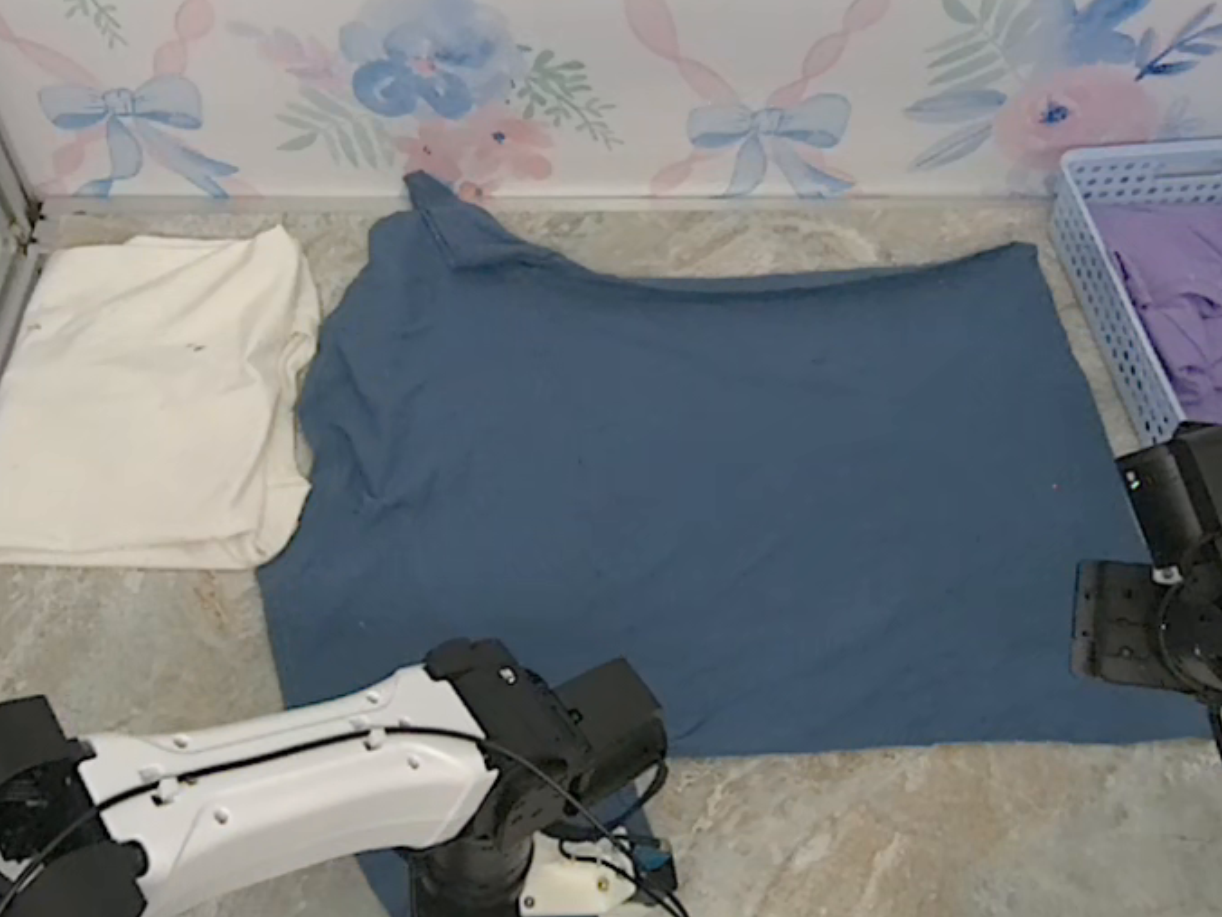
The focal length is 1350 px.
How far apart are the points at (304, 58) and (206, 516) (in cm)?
39.9
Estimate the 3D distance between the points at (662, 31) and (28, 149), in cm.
58.6
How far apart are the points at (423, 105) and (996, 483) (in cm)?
57.6
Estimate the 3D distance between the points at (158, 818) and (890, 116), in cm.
92.1
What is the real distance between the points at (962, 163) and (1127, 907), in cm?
64.9
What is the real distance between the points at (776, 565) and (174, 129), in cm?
65.5
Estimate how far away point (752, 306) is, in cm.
115.7
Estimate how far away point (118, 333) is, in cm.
111.6
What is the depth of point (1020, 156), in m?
1.224
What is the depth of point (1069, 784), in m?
0.901
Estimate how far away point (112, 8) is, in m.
1.112
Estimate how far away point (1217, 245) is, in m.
1.152
